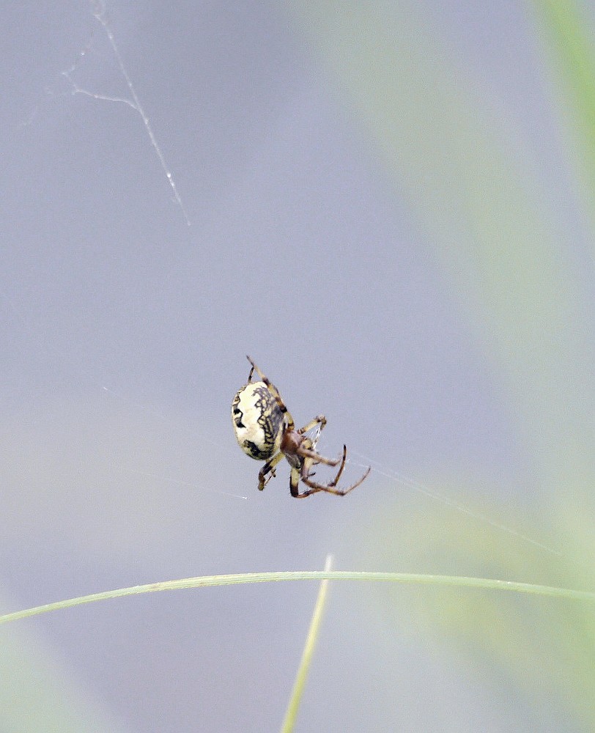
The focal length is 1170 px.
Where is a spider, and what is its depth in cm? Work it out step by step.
Position in the image: (281, 438)
Edge pixels: (239, 391), (338, 495)
Span in the image = √((338 − 239)² + (495 − 391)²) = 144 px
Actual span ≈ 1.5 cm
Distance = focal length × actual span / span in the image = 1170 × 1.5 / 144 = 12.2 cm
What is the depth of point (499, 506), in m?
0.093
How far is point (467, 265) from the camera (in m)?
0.066
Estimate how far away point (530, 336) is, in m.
0.065
